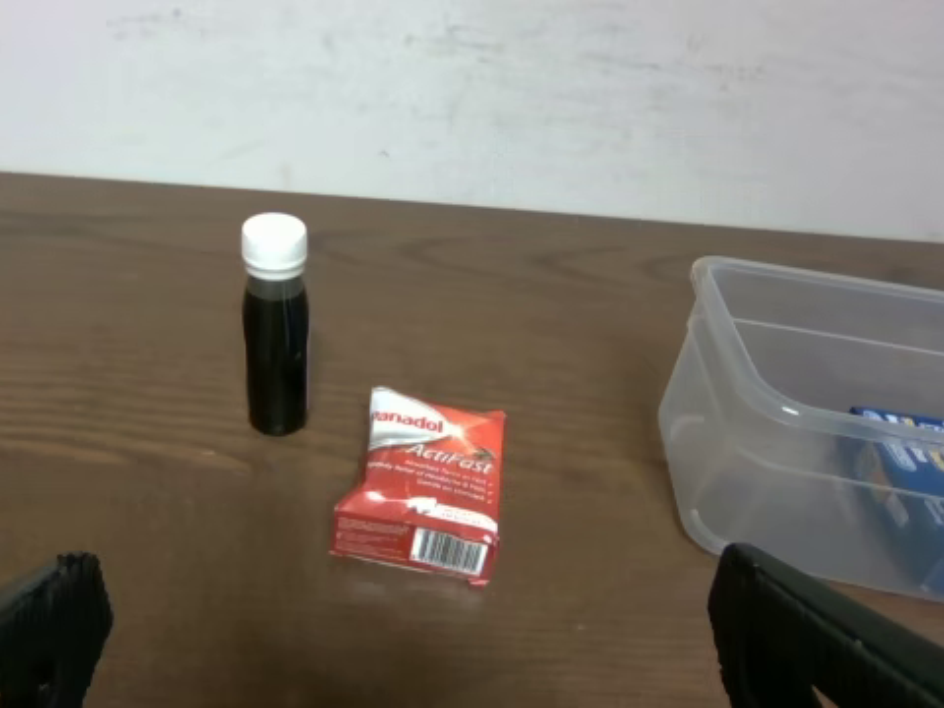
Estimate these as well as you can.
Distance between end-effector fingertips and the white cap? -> approx. 22.0 cm
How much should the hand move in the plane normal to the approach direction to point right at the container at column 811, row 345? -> 22.4 cm right; 7.2 cm down
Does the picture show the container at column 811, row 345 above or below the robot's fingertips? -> above
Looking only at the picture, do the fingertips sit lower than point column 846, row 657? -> no
